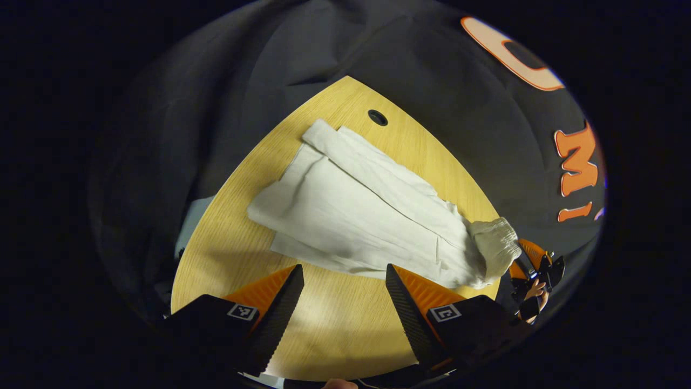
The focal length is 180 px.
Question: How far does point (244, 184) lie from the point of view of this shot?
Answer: 7.3 in

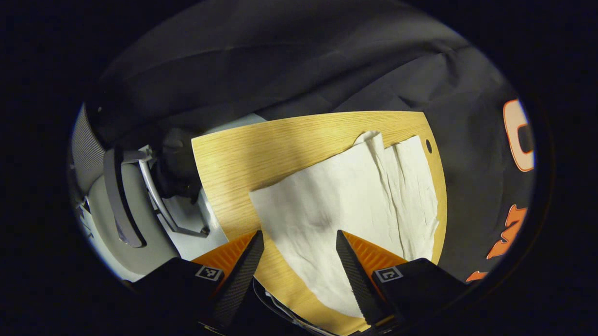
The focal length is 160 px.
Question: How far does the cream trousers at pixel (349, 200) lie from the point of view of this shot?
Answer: 8.5 in

